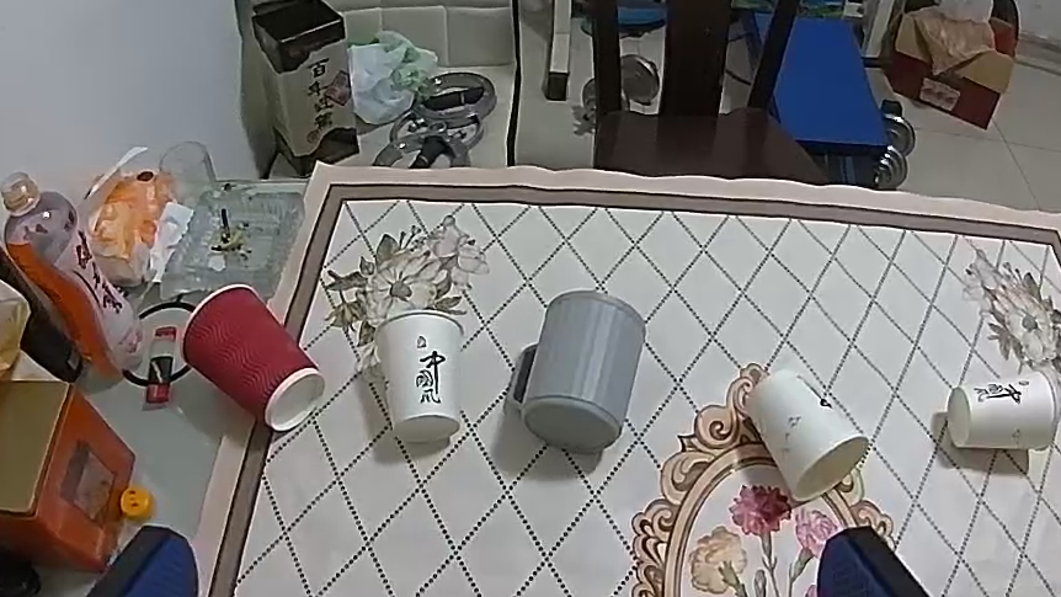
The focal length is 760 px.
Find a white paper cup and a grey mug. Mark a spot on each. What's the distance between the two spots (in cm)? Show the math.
White paper cup: at (422, 374), depth ≈ 57.6 cm
Grey mug: at (581, 368), depth ≈ 55.4 cm
Difference in the image plane ≈ 11.9 cm
Depth difference = 57.6 - 55.4 = 2.2 cm
Total distance = √(difference in the image plane² + depth difference²) = √(11.9² + 2.2²) = 12.1 cm
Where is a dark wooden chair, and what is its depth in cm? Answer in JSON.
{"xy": [687, 4], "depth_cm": 122.4}
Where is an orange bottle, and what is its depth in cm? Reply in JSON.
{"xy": [68, 262], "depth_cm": 54.3}
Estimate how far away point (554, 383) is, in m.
0.550
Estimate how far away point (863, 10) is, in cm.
208.3
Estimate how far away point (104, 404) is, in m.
0.638
